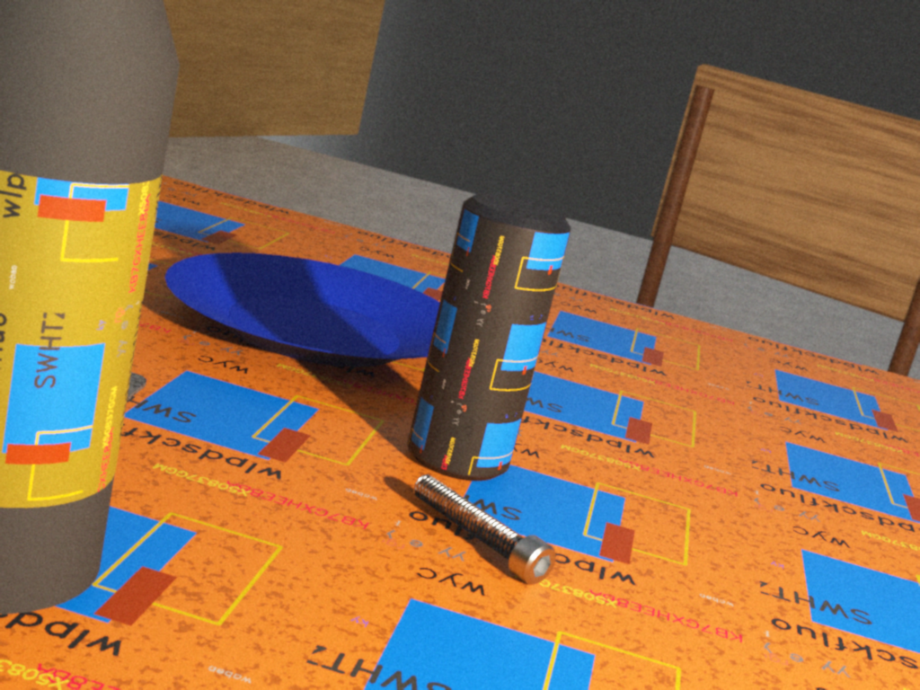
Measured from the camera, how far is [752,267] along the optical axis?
1.850 meters

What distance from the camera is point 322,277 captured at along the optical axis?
862 mm

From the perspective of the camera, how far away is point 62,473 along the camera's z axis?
0.422 m

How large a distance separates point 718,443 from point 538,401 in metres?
0.111

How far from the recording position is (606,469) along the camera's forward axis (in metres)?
0.686

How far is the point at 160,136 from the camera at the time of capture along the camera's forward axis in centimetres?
40.8

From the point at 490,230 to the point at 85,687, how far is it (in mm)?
278

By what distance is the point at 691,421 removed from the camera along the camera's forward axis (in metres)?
0.795

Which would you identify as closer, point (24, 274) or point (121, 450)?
point (24, 274)

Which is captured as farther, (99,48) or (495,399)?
(495,399)

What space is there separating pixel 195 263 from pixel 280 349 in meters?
0.115

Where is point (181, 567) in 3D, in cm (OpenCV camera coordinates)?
(-10.6, 8.5, 48.9)

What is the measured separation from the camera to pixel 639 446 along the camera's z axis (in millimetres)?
731

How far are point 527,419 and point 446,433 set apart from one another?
122 mm

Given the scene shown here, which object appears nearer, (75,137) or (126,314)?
(75,137)

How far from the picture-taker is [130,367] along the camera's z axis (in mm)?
441

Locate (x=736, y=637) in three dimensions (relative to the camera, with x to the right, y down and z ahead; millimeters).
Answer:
(116, 123, 537)
